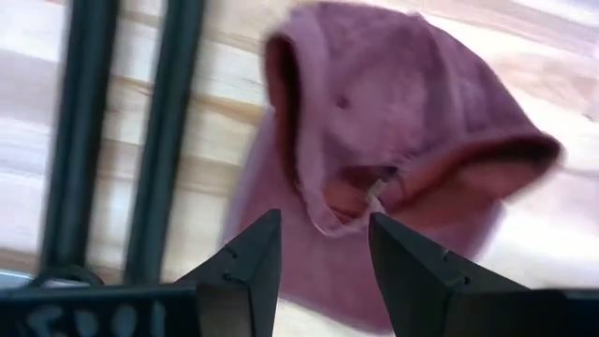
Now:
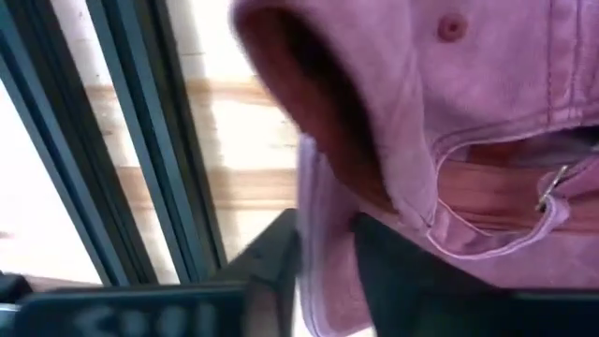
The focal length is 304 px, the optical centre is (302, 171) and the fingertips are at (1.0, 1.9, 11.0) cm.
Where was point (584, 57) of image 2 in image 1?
[397, 131]
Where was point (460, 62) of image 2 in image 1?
[345, 119]
